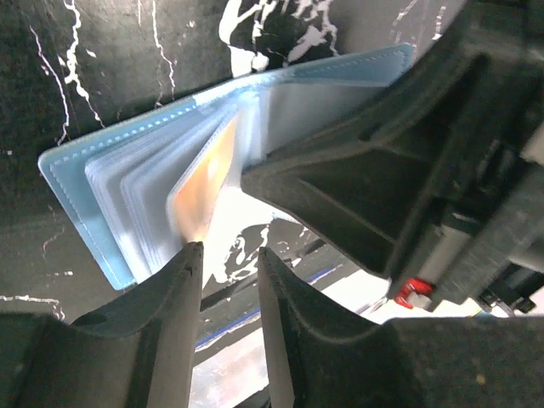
The off-center distance of the orange card @ (207, 183) from the gripper centerline is 9 mm left.
The approach depth from the fingertips to the orange card @ (207, 183) is about 25 mm.
